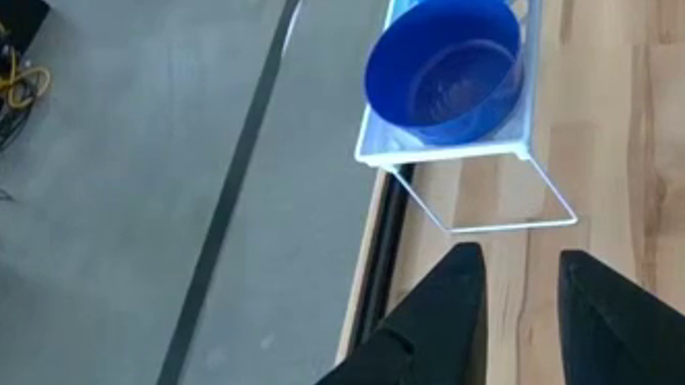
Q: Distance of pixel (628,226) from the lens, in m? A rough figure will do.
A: Approx. 0.53 metres
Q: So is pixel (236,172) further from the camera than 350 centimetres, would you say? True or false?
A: False
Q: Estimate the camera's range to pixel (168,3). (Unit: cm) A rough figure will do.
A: Approx. 285 centimetres
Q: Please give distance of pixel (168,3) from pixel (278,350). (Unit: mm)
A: Approx. 1708 millimetres
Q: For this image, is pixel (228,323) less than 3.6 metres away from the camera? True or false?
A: True
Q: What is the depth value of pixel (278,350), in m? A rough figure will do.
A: Approx. 1.72 metres
